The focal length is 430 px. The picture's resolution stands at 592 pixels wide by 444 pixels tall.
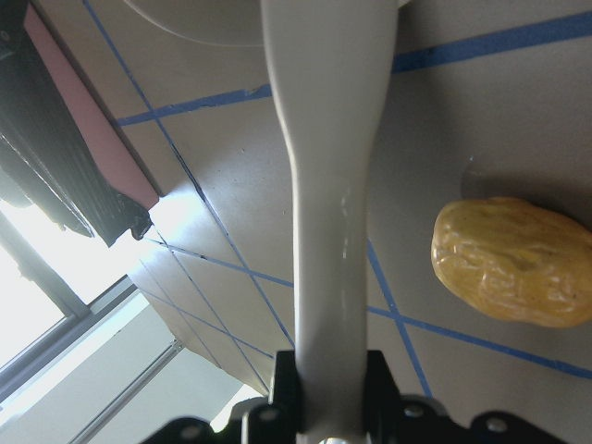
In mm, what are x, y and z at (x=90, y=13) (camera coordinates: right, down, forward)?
(-207, -210, 428)

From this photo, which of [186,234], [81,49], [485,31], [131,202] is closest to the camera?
[485,31]

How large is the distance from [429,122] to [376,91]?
0.443 feet

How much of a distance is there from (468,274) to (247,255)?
361mm

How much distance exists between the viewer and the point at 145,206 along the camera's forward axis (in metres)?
0.604

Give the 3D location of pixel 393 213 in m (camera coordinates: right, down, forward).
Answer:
(0.072, -0.008, 0.321)

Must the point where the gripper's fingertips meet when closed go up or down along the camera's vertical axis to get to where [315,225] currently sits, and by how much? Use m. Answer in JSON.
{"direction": "up", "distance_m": 0.057}

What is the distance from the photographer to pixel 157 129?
493mm

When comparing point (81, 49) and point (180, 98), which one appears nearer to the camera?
point (180, 98)

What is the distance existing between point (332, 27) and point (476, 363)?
0.343 metres

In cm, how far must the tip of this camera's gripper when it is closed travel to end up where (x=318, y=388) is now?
3.1

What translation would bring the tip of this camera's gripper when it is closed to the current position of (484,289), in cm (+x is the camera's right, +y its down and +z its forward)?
(8.6, -2.3, 6.5)

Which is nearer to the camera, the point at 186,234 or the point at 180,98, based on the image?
the point at 180,98

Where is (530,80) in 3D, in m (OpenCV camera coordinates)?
(0.109, -0.067, 0.201)

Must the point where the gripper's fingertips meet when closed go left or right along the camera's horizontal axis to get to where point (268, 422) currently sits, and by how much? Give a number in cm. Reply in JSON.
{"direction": "left", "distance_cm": 2.0}

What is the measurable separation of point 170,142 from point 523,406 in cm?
43.9

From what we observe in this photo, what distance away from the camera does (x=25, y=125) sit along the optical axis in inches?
19.46

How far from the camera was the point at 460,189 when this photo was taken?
267 mm

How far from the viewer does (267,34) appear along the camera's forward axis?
12.4 centimetres

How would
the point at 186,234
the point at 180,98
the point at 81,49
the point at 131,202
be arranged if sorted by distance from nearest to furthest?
the point at 180,98 < the point at 81,49 < the point at 131,202 < the point at 186,234

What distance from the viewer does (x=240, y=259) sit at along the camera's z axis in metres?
0.581

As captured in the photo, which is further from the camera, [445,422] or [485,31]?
[485,31]

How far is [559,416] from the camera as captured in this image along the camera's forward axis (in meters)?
0.346

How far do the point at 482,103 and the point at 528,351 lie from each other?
20.1cm

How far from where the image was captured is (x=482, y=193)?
0.847ft

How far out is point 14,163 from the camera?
57.8 centimetres

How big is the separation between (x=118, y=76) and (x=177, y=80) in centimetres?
11.4
